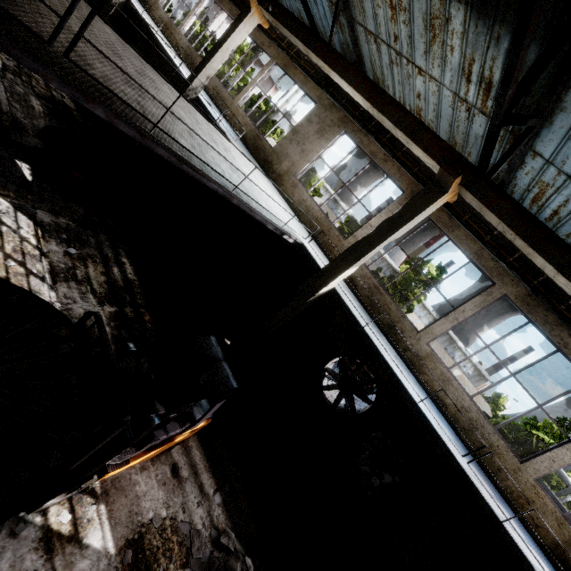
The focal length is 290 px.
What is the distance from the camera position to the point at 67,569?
363 cm

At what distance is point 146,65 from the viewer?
6.92 metres

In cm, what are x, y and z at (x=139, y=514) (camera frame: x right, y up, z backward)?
(-235, -369, -461)

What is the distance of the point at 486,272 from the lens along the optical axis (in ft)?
28.0

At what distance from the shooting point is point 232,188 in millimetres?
5719

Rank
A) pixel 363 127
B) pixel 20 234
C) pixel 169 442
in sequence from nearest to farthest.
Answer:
pixel 169 442
pixel 20 234
pixel 363 127

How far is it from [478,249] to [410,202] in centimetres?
355

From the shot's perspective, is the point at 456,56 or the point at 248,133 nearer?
the point at 456,56

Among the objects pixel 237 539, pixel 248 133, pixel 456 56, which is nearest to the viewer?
pixel 237 539

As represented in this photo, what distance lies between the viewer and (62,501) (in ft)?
13.1

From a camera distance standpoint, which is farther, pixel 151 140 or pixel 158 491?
pixel 158 491

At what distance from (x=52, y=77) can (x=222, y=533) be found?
7457 millimetres

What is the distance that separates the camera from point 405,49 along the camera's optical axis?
8000 millimetres

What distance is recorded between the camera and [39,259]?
20.0 ft

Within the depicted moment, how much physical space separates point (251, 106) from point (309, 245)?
102 feet

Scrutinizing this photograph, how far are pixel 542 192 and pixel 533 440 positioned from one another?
2053 centimetres

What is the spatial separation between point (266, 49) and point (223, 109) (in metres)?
3.42

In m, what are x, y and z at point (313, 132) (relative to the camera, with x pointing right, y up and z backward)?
(1.18, 6.43, -12.00)

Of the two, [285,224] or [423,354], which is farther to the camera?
[423,354]

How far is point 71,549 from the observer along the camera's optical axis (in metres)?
3.78

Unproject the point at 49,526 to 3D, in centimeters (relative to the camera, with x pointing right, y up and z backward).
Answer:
(-310, -317, -375)

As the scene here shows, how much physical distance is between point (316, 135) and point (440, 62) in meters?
5.47

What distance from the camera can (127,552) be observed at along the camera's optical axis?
4.17 meters
